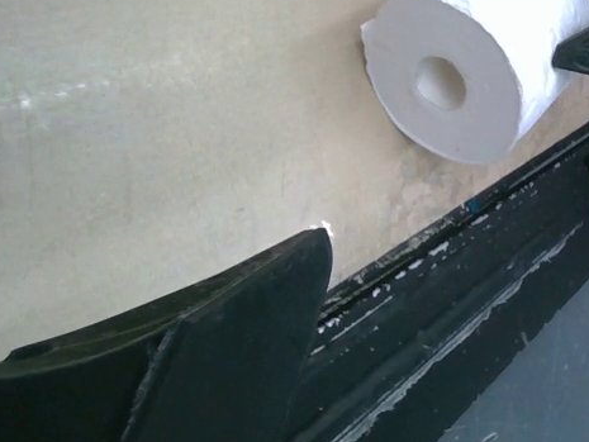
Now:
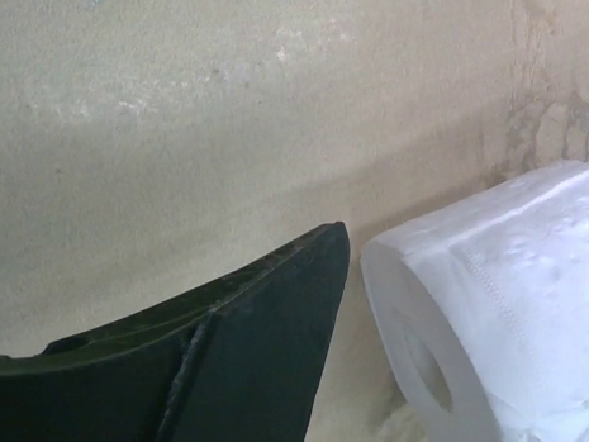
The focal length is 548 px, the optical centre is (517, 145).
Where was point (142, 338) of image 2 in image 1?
on the gripper
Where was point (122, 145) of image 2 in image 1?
out of view
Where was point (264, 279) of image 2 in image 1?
on the gripper
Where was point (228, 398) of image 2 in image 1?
on the gripper
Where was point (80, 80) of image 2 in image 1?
out of view
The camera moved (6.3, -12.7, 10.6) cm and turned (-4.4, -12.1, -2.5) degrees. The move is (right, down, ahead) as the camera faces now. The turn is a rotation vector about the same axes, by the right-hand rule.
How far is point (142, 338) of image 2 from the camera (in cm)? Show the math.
In image 1: it moves with the camera, so can't triangulate
Depth by eye ≈ 7.4 cm
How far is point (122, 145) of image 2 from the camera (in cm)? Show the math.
In image 1: out of view, so can't triangulate
Depth by eye ≈ 19.7 cm
